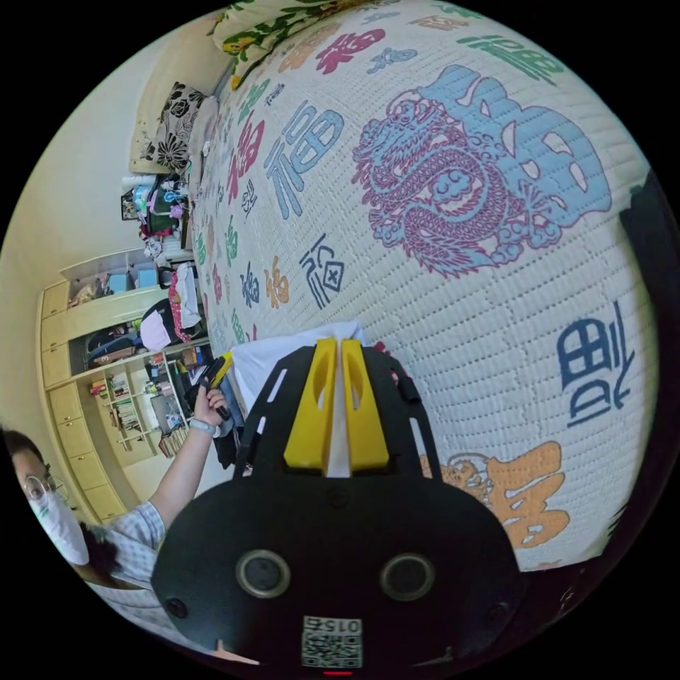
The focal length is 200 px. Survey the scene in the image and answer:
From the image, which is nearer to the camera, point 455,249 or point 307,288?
point 455,249

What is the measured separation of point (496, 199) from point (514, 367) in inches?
3.84

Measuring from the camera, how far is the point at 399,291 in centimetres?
13.4

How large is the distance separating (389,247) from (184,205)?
5.676ft

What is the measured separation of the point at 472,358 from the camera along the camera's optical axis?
4.28 inches

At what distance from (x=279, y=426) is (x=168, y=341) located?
1.900 metres

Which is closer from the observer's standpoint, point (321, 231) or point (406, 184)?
point (406, 184)

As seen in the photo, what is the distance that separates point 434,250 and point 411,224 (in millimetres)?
24

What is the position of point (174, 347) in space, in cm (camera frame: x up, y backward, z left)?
(-2.6, -181.8, 191.7)

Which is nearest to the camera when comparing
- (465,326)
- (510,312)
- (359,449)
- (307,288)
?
(359,449)

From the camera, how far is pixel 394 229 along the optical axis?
123mm

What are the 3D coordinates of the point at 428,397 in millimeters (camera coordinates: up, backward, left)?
(-39, -137, -65)

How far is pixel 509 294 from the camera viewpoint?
0.279 feet

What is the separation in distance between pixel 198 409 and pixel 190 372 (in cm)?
231.9

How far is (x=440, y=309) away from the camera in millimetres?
117

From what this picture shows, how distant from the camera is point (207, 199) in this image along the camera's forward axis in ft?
1.743

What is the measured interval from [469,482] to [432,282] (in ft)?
0.529

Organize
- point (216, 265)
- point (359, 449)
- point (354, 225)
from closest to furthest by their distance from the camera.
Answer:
point (359, 449)
point (354, 225)
point (216, 265)

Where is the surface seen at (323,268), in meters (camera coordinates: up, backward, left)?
(0.073, -0.181, 0.017)

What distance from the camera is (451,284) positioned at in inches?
4.23

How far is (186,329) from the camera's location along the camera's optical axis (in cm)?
121.4

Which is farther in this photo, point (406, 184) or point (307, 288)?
point (307, 288)

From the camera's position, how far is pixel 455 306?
109mm
